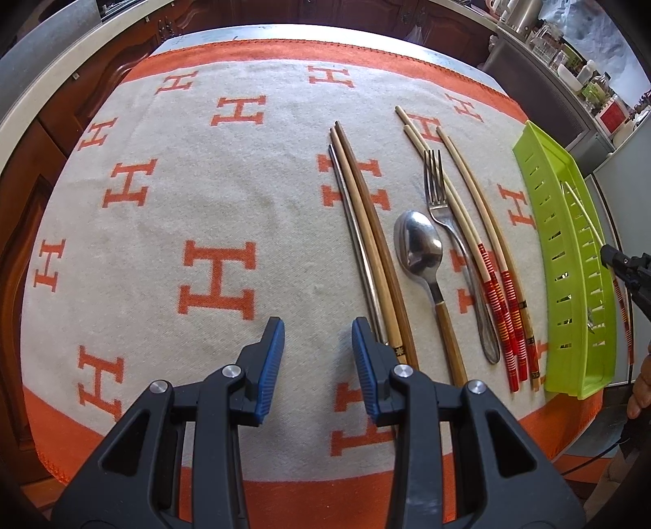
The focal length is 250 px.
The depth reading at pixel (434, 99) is 9 inches.
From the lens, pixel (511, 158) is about 8 inches away.
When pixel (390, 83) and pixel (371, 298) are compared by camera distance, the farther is pixel (390, 83).
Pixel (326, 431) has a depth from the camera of 4 inches.
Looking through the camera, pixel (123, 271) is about 5 inches away.
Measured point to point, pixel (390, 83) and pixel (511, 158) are 7 inches apart.
